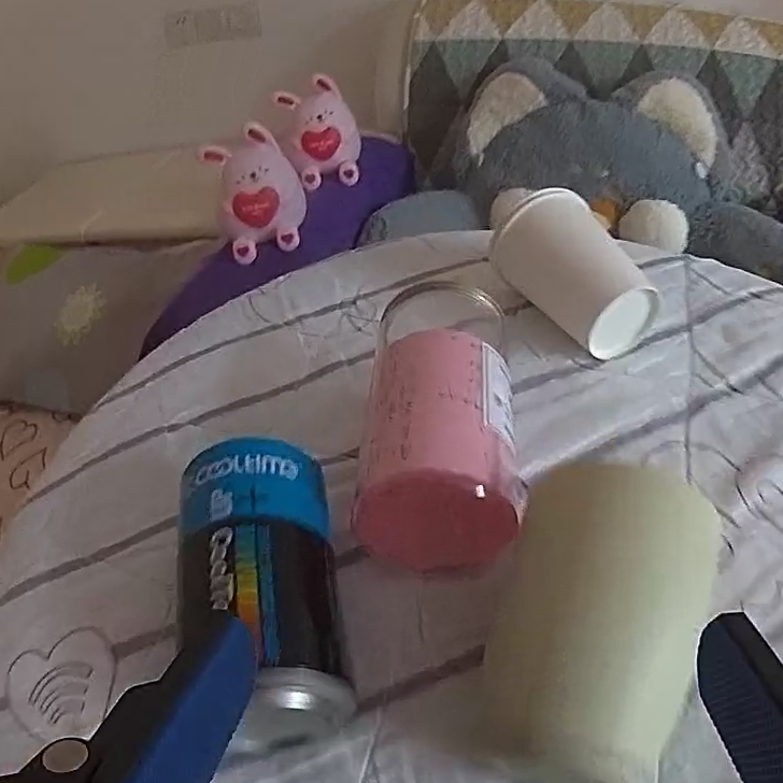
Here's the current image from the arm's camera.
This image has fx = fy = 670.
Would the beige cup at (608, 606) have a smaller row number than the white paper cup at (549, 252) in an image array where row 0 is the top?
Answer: no
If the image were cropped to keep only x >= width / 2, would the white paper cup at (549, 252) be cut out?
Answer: no
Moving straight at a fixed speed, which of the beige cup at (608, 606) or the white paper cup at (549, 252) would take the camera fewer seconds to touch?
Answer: the beige cup
